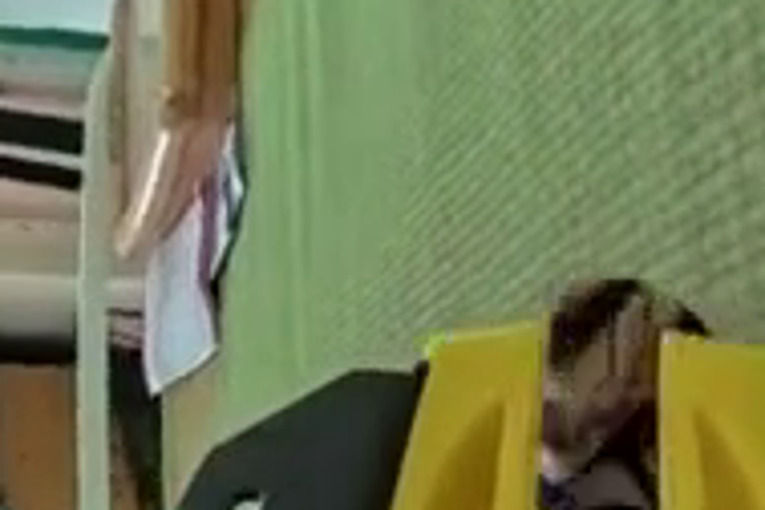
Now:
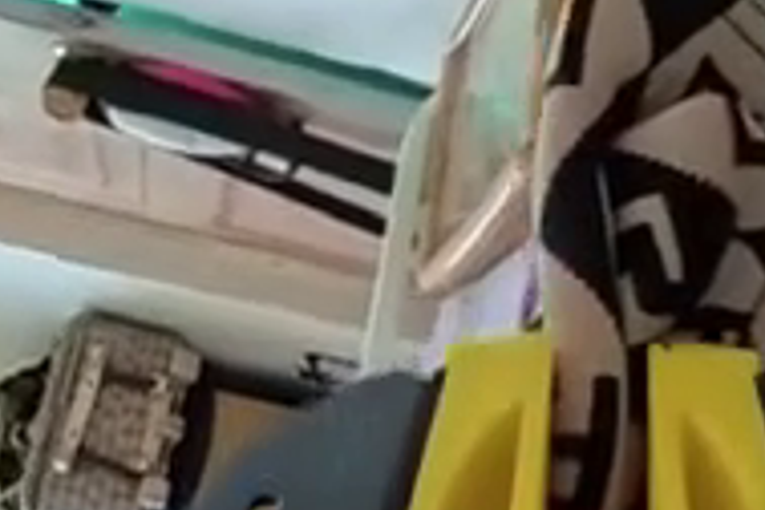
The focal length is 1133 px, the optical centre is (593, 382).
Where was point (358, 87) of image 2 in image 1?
[39, 49]
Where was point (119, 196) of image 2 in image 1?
out of view
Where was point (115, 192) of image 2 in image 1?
out of view
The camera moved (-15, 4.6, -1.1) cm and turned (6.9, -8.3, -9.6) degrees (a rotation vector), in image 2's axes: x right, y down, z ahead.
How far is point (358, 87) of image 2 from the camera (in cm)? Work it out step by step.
Same point in image 1: (39, 49)
Lens distortion: too large to triangulate
Estimated depth ≈ 175.2 cm
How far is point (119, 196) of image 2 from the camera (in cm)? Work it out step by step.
Same point in image 1: out of view, so can't triangulate
Estimated depth ≈ 245.7 cm
